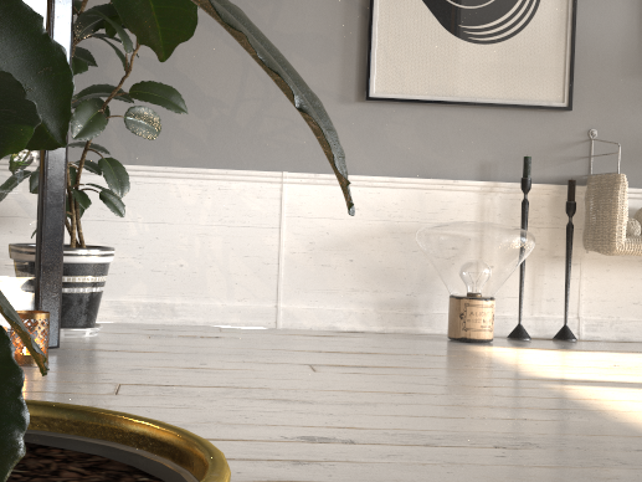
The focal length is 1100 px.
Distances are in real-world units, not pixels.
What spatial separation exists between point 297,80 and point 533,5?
3.96 meters

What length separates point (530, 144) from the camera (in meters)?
4.34

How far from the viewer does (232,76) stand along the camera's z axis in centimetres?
419

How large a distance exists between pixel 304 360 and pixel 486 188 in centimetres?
136

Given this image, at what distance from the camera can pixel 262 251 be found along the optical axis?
4.22 metres

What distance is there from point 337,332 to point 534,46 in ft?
4.42

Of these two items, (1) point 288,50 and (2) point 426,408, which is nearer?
(2) point 426,408

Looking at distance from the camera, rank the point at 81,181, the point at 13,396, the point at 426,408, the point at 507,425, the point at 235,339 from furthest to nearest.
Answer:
the point at 81,181 > the point at 235,339 > the point at 426,408 > the point at 507,425 > the point at 13,396

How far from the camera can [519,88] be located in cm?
431

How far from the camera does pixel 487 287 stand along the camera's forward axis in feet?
13.0

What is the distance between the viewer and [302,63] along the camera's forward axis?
4.22m

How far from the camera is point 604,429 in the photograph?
7.90 ft

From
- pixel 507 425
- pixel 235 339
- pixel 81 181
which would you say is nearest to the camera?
pixel 507 425

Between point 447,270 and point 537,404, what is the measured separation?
1.30 metres

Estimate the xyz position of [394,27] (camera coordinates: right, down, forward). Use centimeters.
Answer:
(28, -82, 424)

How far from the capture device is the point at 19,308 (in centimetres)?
308

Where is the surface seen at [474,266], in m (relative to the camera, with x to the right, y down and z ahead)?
(0.54, 0.09, 3.91)

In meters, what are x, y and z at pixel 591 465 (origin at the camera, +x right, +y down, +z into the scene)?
(0.49, 0.41, 2.04)

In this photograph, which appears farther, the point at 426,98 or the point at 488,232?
the point at 426,98

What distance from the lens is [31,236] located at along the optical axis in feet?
10.2

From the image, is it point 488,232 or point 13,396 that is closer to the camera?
point 13,396

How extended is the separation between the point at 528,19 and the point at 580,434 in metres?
2.35

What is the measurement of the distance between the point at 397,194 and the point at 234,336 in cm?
89
